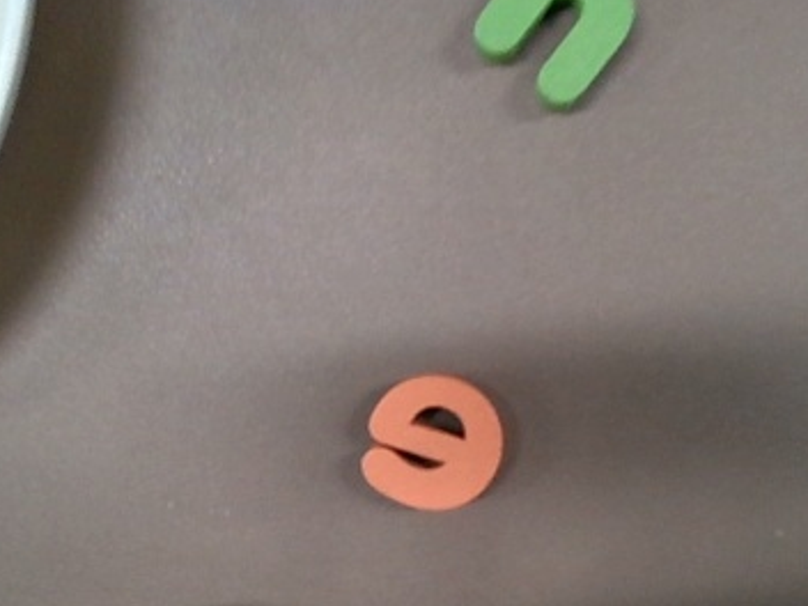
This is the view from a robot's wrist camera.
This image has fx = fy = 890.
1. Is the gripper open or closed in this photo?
No gripper fingers are clearly visible, so it can't be determined.
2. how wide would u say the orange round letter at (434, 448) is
26 millimetres
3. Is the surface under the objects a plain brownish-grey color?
Yes, it is.
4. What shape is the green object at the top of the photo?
The visible part is shaped like an arch with two rounded legs.
